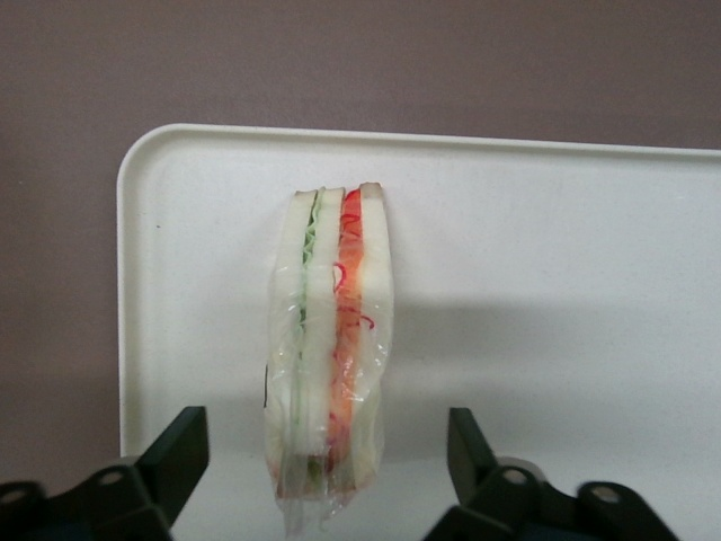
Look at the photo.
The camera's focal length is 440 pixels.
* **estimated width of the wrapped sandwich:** 4 centimeters
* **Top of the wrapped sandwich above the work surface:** 10 centimeters
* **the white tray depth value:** 24 centimeters
